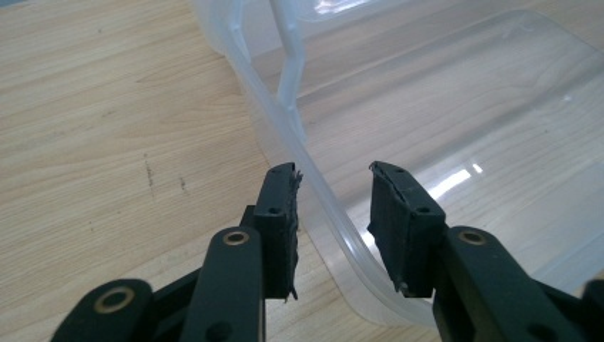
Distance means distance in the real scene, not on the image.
Distance between the spot at pixel (577, 16) and the spot at pixel (70, 46) please Roughly 0.490 metres in a straight line.
What's the depth to the spot at pixel (50, 288)? The camera is 0.185 metres from the spot at pixel (50, 288).
Distance from the spot at pixel (539, 207) to the spot at pixel (482, 181)? approx 0.037 metres
Can you tell how far the spot at pixel (539, 207) is from the camera? Approximately 0.202 metres.
The spot at pixel (577, 16) is further than the spot at pixel (359, 312) by how much? Estimated 0.124 metres.
Give the range difference of the spot at pixel (70, 46) relative to the spot at pixel (482, 181). The spot at pixel (70, 46) is farther by 0.082 metres.
Estimate the distance between the camera and the spot at pixel (294, 178). I'd estimate 0.103 metres.
